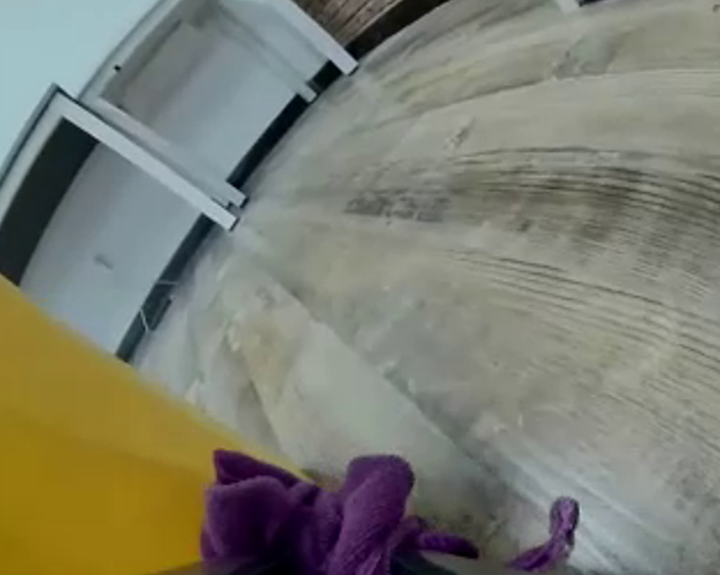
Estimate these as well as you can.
direct distance the purple cloth near <338, 571>–the point at <451, 241> ... 22.2 centimetres
closer to camera (the purple cloth near <338, 571> vs the point at <301, 386>) ... The purple cloth near <338, 571>
measured distance the point at <638, 232> to the point at <201, 68> ... 203.7 centimetres
the point at <365, 548> distance from viewpoint ... 8.2 centimetres
